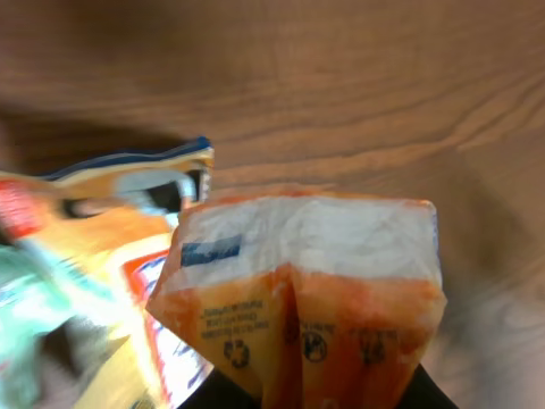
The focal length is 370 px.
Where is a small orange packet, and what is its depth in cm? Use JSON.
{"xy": [299, 294], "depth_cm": 6.6}
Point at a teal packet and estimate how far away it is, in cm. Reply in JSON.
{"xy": [3, 306], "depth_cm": 18.5}
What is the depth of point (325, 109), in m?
0.286
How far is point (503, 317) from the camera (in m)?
0.396
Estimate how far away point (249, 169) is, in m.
0.263
